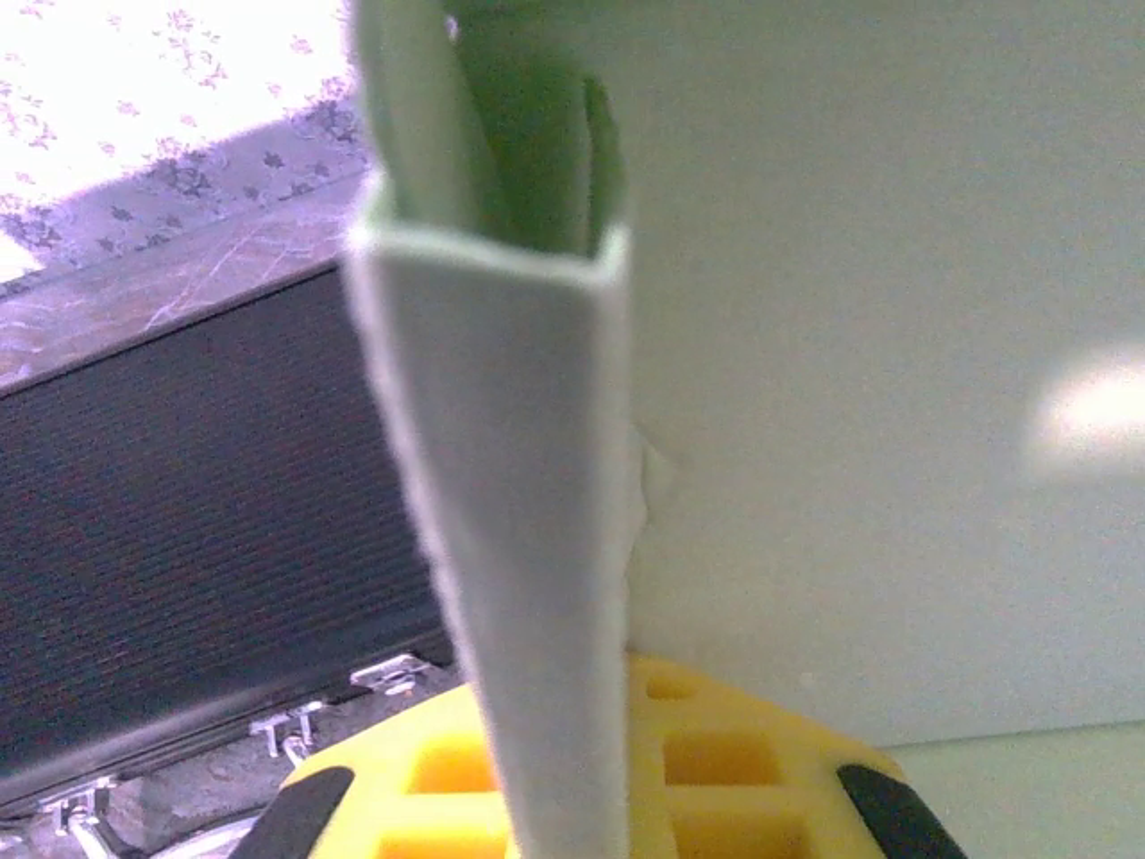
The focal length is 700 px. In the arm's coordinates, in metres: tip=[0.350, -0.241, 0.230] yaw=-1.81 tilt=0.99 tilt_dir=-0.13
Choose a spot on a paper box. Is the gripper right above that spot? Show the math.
Paper box: at (519, 539)
Where the gripper would land: (591, 694)
Gap right in the picture ≈ 0.007 m, after correcting for the viewing angle (in raw pixels, the point is left of the landing spot)
Gap up in the picture ≈ -0.001 m
Picture right, in the arm's axes = (cos(yaw), sin(yaw)) = (cos(-1.81), sin(-1.81)) = (-0.237, -0.972)
Picture up, in the arm's axes = (-sin(yaw), cos(yaw)) = (0.972, -0.237)
Move = gap right * picture right + gap up * picture up = 0.007 * (-0.237, -0.972) + (-0.001) * (0.972, -0.237) = (-0.003, -0.007) m
Goal = tip + move = (0.350, -0.241) + (-0.003, -0.007) = (0.347, -0.248) m
Distance to move = sqrt((-0.003)^2 + (-0.007)^2) = 0.008 m
Lined up (within 0.02 m)? 0.008 < 0.02, so yes
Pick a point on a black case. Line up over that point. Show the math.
Black case: at (197, 573)
Where the gripper would land: (591, 694)
Gap right in the picture ≈ -0.187 m
Gap up in the picture ≈ 0.077 m
Picture right, in the arm's axes = (cos(yaw), sin(yaw)) = (cos(-1.81), sin(-1.81)) = (-0.237, -0.972)
Picture up, in the arm's axes = (-sin(yaw), cos(yaw)) = (0.972, -0.237)
Move = gap right * picture right + gap up * picture up = -0.187 * (-0.237, -0.972) + 0.077 * (0.972, -0.237) = (0.119, 0.164) m
Goal = tip + move = (0.350, -0.241) + (0.119, 0.164) = (0.469, -0.077) m
Distance to move = sqrt(0.119^2 + 0.164^2) = 0.203 m
Already lined up (within 0.02 m)? 0.203 >= 0.02, so no
